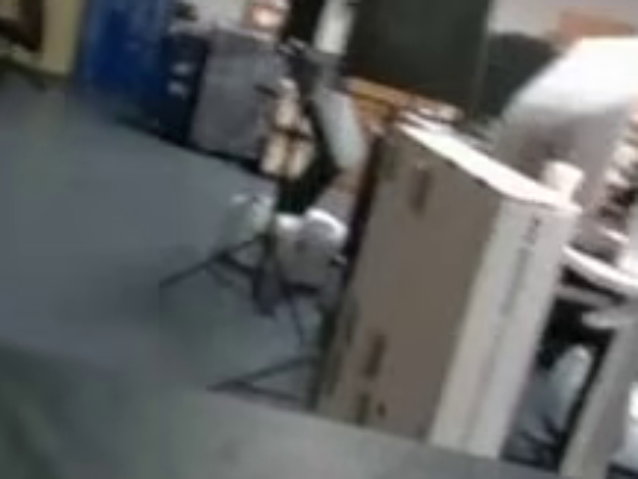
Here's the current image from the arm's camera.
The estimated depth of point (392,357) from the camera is one hundred sixty-four centimetres.
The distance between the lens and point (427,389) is one hundred forty-one centimetres.
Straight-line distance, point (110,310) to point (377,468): two hundred sixty-two centimetres.
